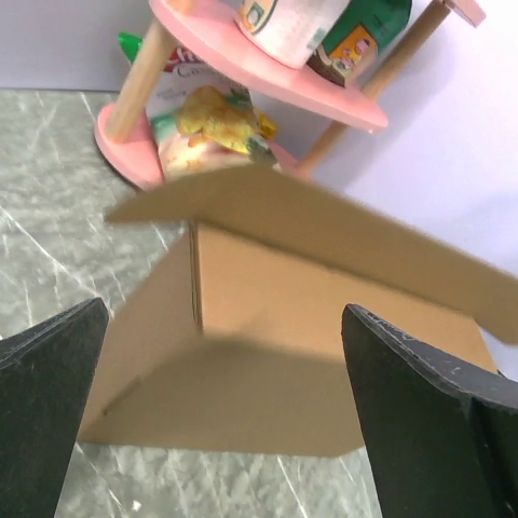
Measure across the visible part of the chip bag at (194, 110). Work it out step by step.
True size ≈ 13.0 cm
Edge pixels: (148, 115), (251, 106)
Size in the image = √((251 - 148)² + (115 - 106)²) = 103 px
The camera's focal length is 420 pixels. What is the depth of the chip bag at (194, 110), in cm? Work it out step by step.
Distance = focal length × true size / size in the image = 420 × 13.0 / 103 = 53.0 cm
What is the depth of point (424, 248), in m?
0.241
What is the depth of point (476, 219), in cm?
69.0
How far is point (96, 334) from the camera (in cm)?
14.1
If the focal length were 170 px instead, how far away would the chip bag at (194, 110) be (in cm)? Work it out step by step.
Distance = focal length × true size / size in the image = 170 × 13.0 / 103 = 21.5 cm
